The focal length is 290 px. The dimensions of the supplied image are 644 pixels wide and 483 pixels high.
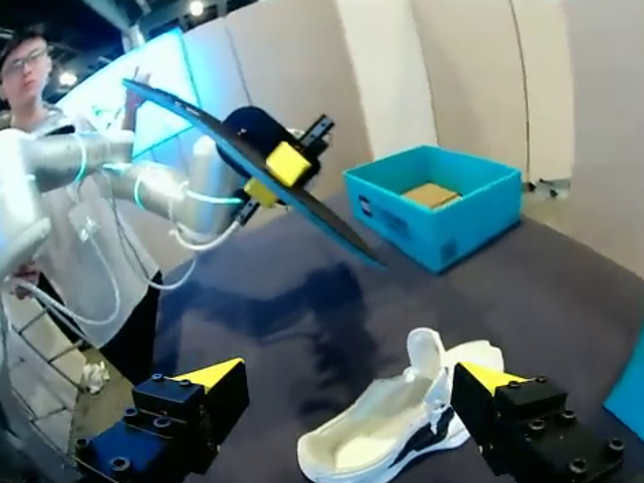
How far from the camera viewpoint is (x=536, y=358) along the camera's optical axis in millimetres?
313

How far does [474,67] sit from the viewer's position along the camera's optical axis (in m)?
1.65

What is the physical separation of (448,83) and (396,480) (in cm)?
236.0

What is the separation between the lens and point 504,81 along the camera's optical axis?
1624 mm

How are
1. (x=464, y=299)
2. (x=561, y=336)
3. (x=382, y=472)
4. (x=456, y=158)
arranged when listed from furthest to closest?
(x=456, y=158) → (x=464, y=299) → (x=561, y=336) → (x=382, y=472)

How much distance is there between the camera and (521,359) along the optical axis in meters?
0.32

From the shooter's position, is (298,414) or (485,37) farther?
(485,37)

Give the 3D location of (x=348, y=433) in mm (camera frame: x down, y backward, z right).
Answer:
(220, -277, 26)

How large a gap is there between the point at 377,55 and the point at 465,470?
1978 mm

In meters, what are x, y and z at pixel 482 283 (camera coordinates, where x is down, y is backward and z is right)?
(0.076, -0.480, 0.302)

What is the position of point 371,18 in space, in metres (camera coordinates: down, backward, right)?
(-1.446, -1.420, 0.272)

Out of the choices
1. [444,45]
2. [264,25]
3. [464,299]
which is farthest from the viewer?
[444,45]

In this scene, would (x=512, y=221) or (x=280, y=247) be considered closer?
(x=512, y=221)

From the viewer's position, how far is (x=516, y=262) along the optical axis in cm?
49.1

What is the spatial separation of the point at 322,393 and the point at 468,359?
0.729ft

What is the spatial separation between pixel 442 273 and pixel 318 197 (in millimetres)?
1642

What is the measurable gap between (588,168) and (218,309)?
1.72m

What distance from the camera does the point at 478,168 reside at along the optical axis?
66.0 cm

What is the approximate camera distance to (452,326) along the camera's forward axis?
42.4 cm

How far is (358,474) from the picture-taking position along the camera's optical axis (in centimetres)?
21.7

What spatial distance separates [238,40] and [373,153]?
1.22 metres

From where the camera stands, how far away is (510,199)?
54.9cm

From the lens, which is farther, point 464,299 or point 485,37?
point 485,37
